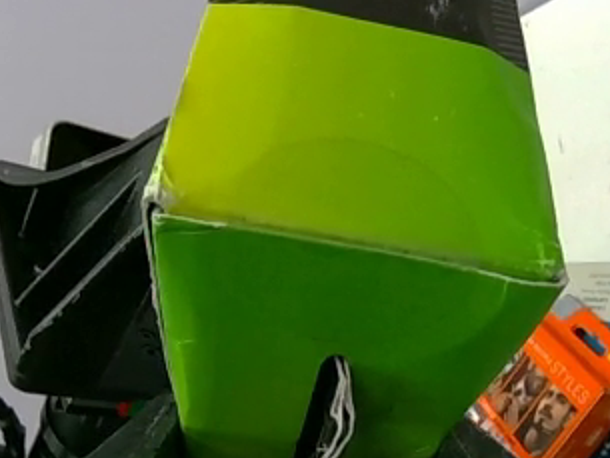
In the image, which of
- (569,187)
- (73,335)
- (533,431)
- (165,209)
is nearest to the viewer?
(165,209)

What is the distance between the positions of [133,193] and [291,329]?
0.377 feet

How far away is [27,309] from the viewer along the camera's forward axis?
0.20 meters

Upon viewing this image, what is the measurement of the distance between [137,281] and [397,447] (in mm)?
94

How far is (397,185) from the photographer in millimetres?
84

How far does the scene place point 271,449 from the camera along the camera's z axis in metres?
0.11

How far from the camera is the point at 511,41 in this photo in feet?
0.34

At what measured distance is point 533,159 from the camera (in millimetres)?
91

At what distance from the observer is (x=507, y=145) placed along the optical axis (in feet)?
0.30

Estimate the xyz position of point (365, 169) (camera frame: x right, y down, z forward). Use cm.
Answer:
(0.6, -0.6, 8.4)

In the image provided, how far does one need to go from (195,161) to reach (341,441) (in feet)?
0.14

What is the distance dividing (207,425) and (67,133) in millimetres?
223

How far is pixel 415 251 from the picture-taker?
0.261 ft

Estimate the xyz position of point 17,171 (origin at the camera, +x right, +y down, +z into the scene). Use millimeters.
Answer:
(-89, -18, 246)

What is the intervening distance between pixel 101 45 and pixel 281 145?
0.70 metres

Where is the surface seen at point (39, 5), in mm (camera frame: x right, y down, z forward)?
(-238, -199, 724)

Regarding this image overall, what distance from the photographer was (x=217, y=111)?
87 mm

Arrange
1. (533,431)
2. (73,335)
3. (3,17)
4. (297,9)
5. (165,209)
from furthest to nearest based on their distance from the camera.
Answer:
(3,17), (533,431), (73,335), (297,9), (165,209)

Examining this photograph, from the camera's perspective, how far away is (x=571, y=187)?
62.8 centimetres

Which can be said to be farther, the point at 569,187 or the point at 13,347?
the point at 569,187

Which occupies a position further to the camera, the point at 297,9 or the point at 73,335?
the point at 73,335

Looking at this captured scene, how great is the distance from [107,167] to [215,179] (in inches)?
5.36

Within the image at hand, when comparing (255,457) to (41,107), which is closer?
(255,457)
